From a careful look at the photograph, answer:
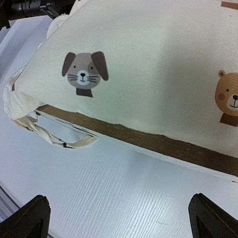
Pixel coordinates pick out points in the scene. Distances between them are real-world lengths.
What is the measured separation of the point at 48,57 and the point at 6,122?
368mm

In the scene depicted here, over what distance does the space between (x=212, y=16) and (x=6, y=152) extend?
0.460 metres

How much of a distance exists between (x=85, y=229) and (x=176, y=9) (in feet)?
1.087

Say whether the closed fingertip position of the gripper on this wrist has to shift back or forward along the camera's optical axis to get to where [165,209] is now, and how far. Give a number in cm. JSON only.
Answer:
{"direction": "forward", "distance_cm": 14.2}

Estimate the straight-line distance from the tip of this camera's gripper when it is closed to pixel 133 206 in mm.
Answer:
182

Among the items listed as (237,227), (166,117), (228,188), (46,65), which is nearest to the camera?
(237,227)

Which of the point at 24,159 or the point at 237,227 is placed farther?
the point at 24,159

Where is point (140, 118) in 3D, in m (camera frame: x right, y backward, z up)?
(0.013, -0.096, 0.000)

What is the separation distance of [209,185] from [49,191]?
28.9 cm

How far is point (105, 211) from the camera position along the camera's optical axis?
26.0 cm

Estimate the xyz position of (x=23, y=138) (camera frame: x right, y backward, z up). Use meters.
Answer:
(-0.219, -0.347, -0.045)

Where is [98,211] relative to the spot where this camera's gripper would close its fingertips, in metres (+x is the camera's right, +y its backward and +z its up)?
(-0.035, -0.170, -0.107)

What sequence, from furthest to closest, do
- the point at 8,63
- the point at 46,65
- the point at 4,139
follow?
the point at 8,63 → the point at 4,139 → the point at 46,65

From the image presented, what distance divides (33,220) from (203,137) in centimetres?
10.4

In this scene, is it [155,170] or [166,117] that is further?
[155,170]

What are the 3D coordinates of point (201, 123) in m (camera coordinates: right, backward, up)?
(0.042, -0.081, -0.002)

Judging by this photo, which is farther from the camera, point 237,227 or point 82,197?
point 82,197

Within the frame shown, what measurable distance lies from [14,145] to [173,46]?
40.1 centimetres

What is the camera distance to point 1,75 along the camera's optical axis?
0.442 meters

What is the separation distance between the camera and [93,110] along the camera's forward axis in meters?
0.109

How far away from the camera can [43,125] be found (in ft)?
1.111

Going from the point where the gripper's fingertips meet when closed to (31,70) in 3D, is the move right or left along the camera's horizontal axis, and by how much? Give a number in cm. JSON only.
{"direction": "left", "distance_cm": 6.8}

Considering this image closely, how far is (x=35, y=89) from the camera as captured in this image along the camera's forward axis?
4.67 inches

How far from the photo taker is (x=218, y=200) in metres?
0.214

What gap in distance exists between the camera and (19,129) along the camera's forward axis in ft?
1.173

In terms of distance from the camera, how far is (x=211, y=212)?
0.069 m

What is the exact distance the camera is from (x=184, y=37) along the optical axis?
0.283 feet
